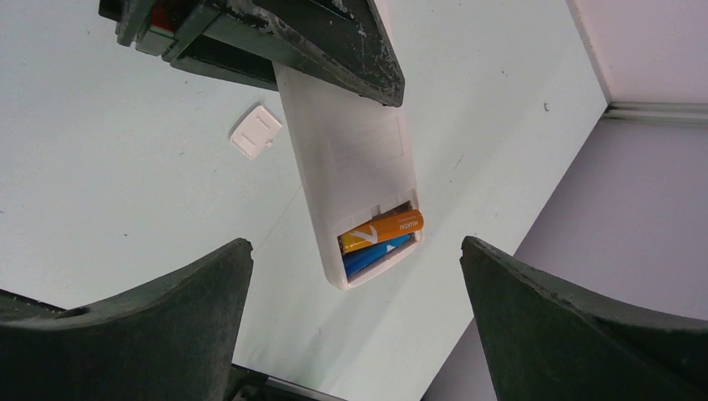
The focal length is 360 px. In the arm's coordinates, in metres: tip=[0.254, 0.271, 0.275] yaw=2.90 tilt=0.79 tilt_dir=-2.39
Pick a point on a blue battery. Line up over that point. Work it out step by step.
Blue battery: at (357, 259)
Where the gripper would land: (353, 242)
Error right in the image ≈ 0.003 m
Error up in the image ≈ -0.009 m
Image right, in the arm's axes = (cos(yaw), sin(yaw)) = (cos(2.90), sin(2.90)) = (-0.971, 0.239)
Image up, in the arm's axes = (-sin(yaw), cos(yaw)) = (-0.239, -0.971)
Move = error right × image right + error up × image up = 0.003 × (-0.971, 0.239) + (-0.009) × (-0.239, -0.971) = (-0.001, 0.009) m
New position = tip + move = (0.254, 0.271) + (-0.001, 0.009) = (0.253, 0.280) m
Length of the move = √((-0.001)² + 0.009²) = 0.009 m
Lined up to begin with (within 0.02 m)? 0.009 < 0.02, so yes
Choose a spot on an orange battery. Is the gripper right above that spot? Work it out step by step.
Orange battery: at (384, 229)
Where the gripper would land: (353, 242)
Error right in the image ≈ 0.016 m
Error up in the image ≈ 0.004 m
Image right, in the arm's axes = (cos(yaw), sin(yaw)) = (cos(2.90), sin(2.90)) = (-0.971, 0.239)
Image up, in the arm's axes = (-sin(yaw), cos(yaw)) = (-0.239, -0.971)
Move = error right × image right + error up × image up = 0.016 × (-0.971, 0.239) + 0.004 × (-0.239, -0.971) = (-0.016, 0.000) m
New position = tip + move = (0.254, 0.271) + (-0.016, 0.000) = (0.238, 0.271) m
Length of the move = √((-0.016)² + 0.000²) = 0.016 m
Lined up (within 0.02 m)? 0.016 < 0.02, so yes
